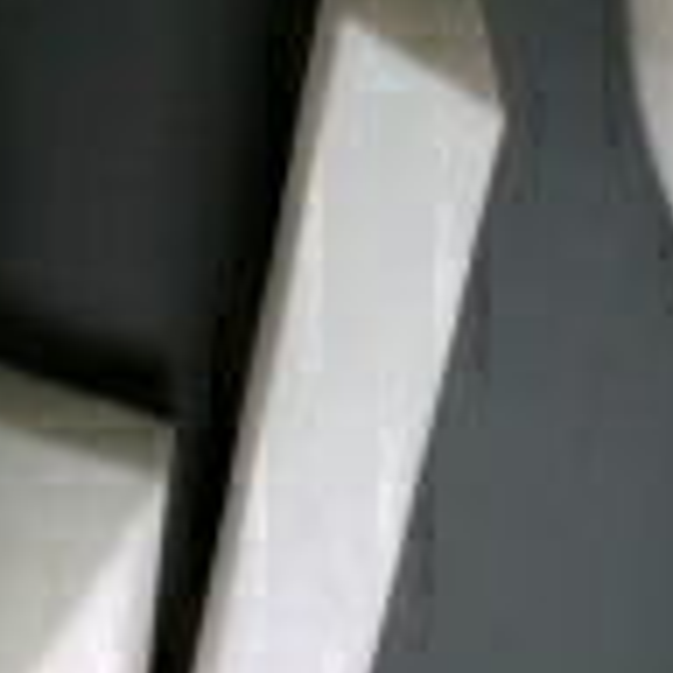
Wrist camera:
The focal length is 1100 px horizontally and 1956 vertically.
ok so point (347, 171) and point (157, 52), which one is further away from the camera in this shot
Point (157, 52) is deeper.

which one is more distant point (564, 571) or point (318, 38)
Looks like point (564, 571).

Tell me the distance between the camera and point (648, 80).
Close to 0.12 meters.

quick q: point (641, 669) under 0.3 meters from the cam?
Yes.

